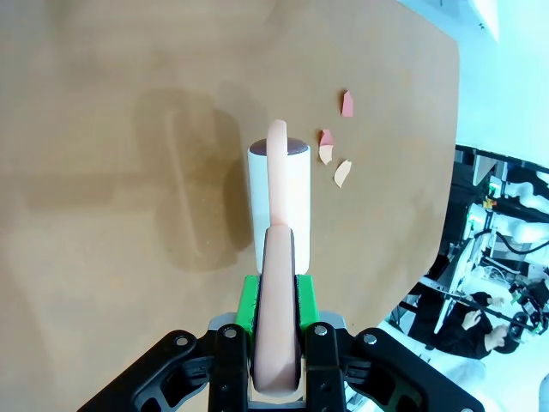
- Find the distance between pixel (171, 84) and the camera. [mm]
= 182
- Find the distance between pixel (342, 265) and the camera. [mm]
= 397
- Work out whether pixel (466, 266) or pixel (250, 313) is the more distant one.
= pixel (466, 266)
